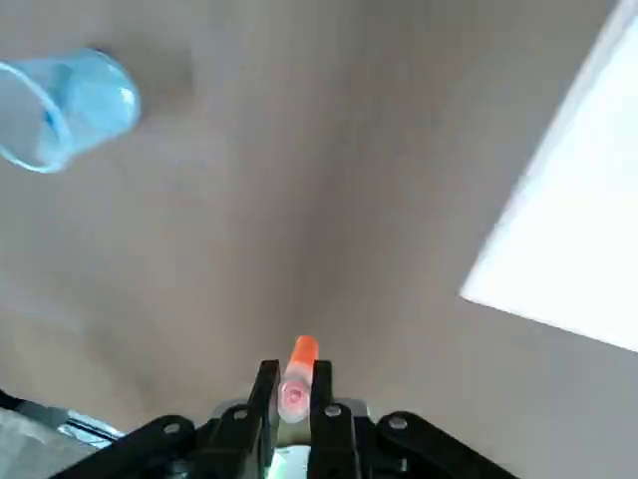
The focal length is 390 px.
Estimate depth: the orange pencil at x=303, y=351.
173 mm.

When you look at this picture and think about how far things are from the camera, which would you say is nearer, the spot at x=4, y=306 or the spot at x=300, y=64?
The spot at x=300, y=64.

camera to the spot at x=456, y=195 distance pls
351 mm.

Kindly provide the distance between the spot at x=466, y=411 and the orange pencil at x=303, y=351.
430 mm.

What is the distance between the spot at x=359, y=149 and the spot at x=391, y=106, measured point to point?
47 mm.

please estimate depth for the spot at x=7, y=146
338 mm.

